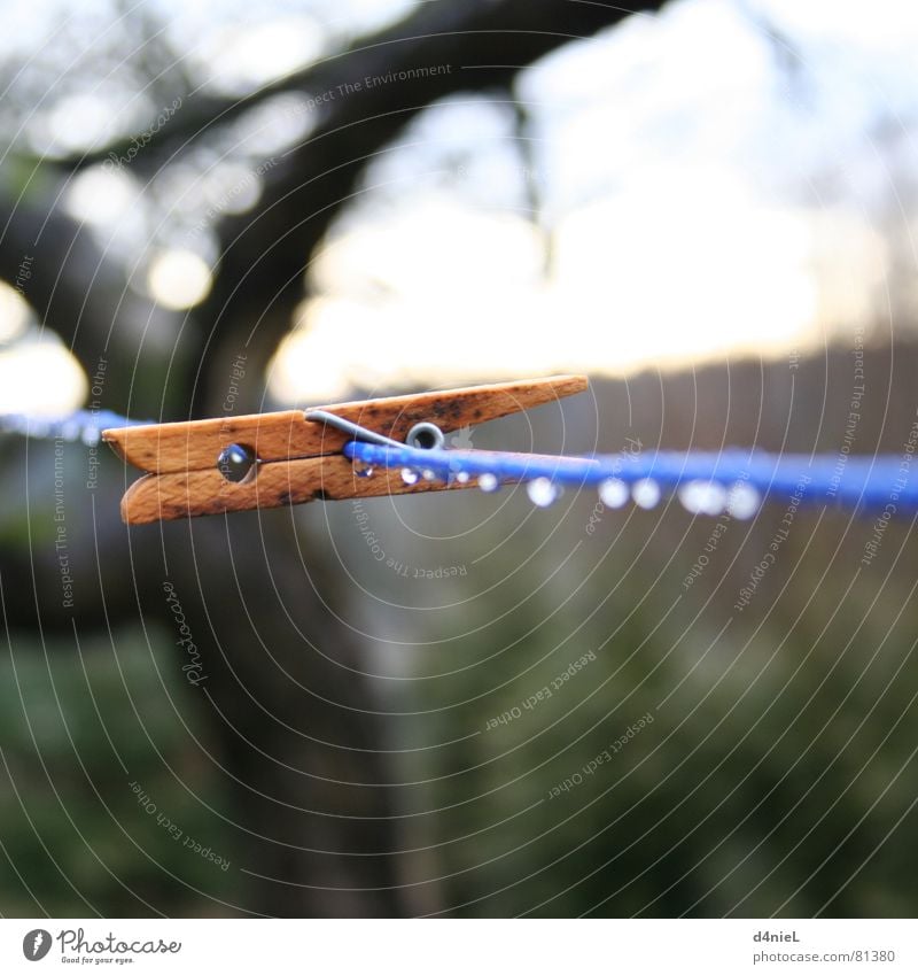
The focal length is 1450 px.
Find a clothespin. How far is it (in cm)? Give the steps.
Position in the image: (302, 448)
Edge pixels: (126, 493), (584, 389)
Apparent size = √((584 - 126)² + (493 - 389)²) = 470 px
Actual size ≈ 7.0 cm
Distance from the camera = focal length · actual size / apparent size = 1450 · 7.0 / 470 = 21.6 cm
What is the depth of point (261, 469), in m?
0.217
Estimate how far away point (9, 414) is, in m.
0.285
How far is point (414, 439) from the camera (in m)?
0.217
